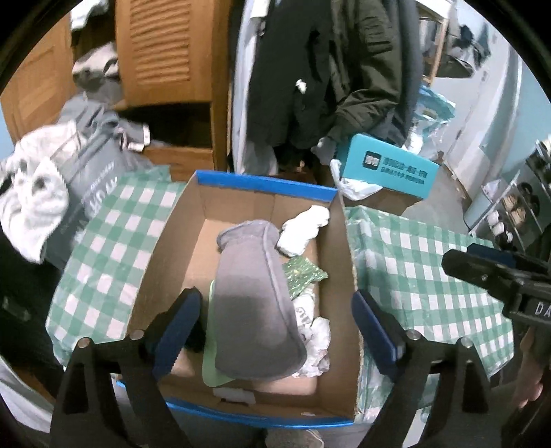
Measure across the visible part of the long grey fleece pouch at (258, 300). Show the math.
Physical span ≈ 9.4 cm
Edge pixels: (213, 311), (289, 293)
Apparent span = √((289 − 213)² + (311 − 293)²) = 78 px
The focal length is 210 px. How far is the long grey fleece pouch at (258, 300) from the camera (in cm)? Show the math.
Distance = focal length × physical span / apparent span = 210 × 9.4 / 78 = 25.3 cm
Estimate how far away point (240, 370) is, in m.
0.196
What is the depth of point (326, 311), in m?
0.272
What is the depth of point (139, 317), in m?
0.177
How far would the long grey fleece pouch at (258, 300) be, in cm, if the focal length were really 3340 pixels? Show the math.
Distance = focal length × physical span / apparent span = 3340 × 9.4 / 78 = 402.5 cm
